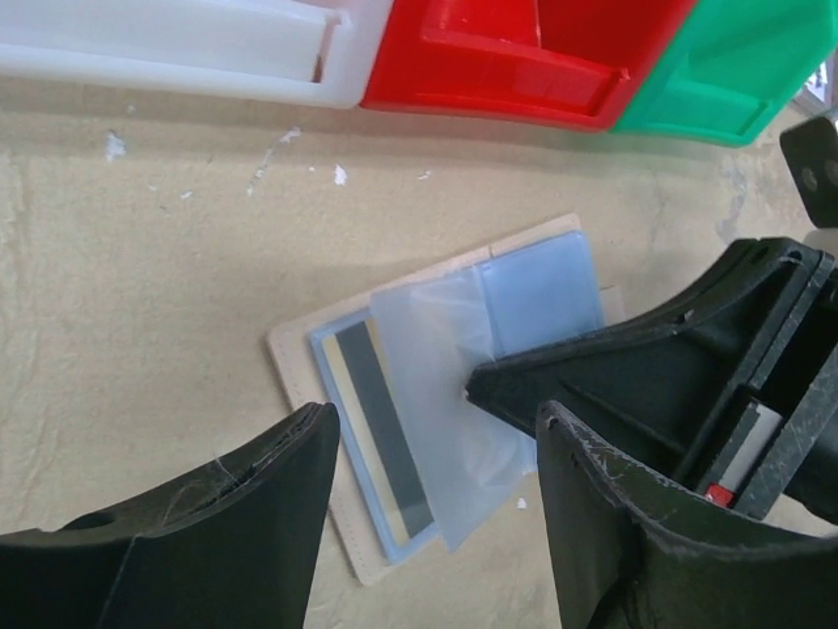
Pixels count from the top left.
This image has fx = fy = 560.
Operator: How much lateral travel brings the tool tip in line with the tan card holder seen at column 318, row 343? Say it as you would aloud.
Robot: left: four centimetres
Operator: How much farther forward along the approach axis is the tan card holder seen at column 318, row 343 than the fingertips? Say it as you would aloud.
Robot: five centimetres
